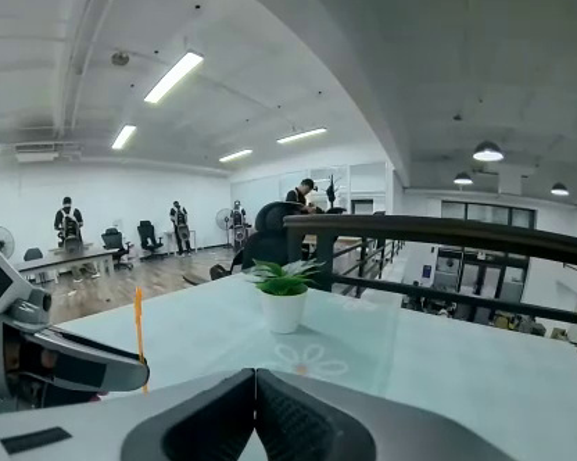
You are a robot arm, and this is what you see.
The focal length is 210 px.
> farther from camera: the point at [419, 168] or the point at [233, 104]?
the point at [419, 168]
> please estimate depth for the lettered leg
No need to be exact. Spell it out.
no lettered leg in view
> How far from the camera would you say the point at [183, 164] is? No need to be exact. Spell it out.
five hundred fifty-five centimetres
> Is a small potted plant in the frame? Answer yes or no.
yes
